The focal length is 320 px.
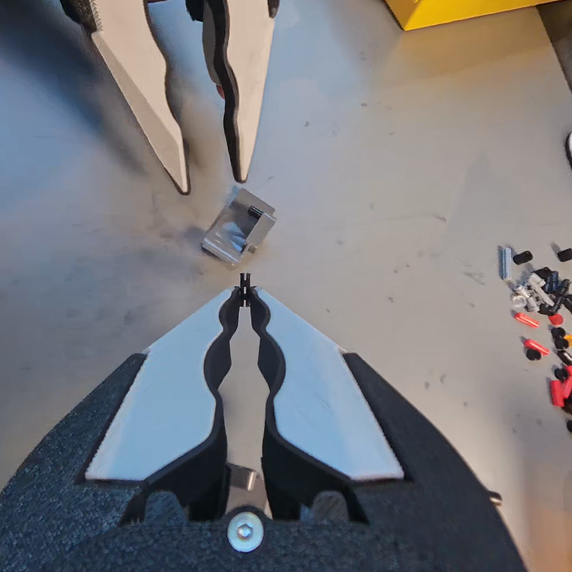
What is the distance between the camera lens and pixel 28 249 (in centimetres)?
14.9

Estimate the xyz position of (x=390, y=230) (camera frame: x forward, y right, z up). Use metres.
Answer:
(0.227, 0.066, 0.034)

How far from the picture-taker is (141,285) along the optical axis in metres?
0.162

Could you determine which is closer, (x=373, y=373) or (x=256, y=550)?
(x=256, y=550)

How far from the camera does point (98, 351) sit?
14.4 cm

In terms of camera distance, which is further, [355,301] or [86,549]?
[355,301]

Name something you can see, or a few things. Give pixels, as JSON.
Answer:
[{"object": "small black pin", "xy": [244, 285]}]

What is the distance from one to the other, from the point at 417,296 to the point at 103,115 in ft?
0.710

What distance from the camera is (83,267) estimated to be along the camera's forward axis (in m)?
0.155

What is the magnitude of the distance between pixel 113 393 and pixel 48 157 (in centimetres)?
15.9

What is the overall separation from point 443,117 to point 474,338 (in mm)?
170

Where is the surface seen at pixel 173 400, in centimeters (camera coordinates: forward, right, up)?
(7.4, -2.8, -2.8)

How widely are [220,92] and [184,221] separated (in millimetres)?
74

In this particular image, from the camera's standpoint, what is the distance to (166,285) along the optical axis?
0.546ft

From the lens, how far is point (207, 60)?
0.599ft

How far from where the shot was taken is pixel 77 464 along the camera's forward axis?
5.7 cm

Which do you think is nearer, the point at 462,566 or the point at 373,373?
the point at 462,566

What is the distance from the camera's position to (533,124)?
0.310m
